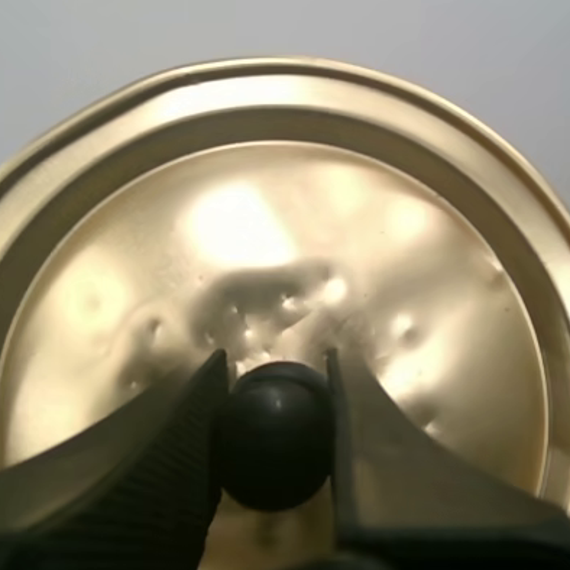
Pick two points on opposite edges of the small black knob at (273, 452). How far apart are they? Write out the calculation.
Actual span ≈ 3.0 cm
Opposite edges: (273, 362), (273, 509)
Span in the image = 509 − 362 = 147 px
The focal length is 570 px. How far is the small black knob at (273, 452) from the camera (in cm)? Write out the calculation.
Distance from the camera = focal length × actual span / span in the image = 570 × 3.0 / 147 = 11.6 cm
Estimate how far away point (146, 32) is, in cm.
31.4
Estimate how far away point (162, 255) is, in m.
0.14
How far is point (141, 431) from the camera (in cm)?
8.7
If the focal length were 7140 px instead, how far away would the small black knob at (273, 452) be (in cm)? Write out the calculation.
Distance from the camera = focal length × actual span / span in the image = 7140 × 3.0 / 147 = 145.7 cm
